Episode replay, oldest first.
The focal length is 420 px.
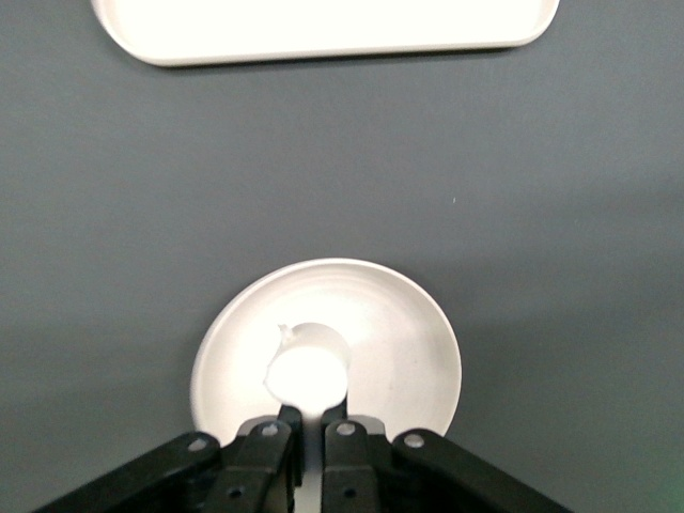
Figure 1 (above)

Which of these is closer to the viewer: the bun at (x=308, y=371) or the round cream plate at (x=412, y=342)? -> The bun
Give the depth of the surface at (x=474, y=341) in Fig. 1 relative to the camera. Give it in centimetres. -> Roughly 34 cm
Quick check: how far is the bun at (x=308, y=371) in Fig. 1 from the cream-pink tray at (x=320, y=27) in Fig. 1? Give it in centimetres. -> Roughly 24 cm
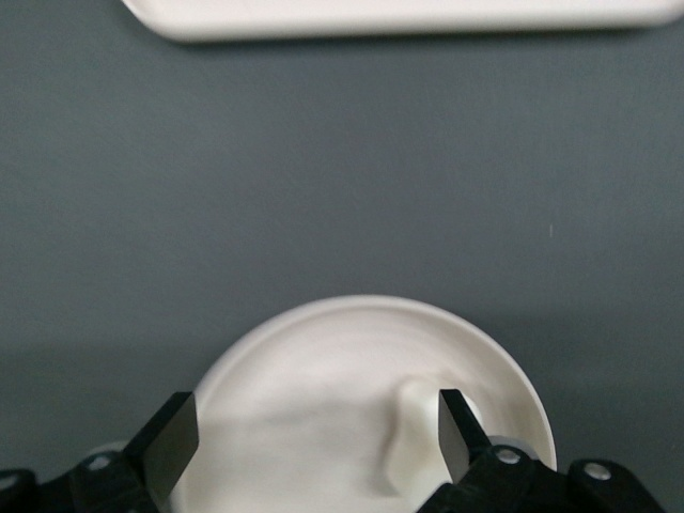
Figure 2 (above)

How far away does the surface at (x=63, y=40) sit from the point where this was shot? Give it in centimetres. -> Roughly 22 cm
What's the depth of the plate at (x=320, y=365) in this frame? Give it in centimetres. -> Roughly 23 cm
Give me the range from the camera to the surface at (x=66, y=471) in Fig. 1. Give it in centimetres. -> Roughly 31 cm
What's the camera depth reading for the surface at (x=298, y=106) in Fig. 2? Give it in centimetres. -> Roughly 22 cm
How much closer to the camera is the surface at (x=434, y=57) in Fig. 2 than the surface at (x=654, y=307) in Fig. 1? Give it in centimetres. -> 13 cm
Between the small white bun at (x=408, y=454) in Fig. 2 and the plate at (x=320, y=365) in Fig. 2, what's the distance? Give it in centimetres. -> Roughly 7 cm
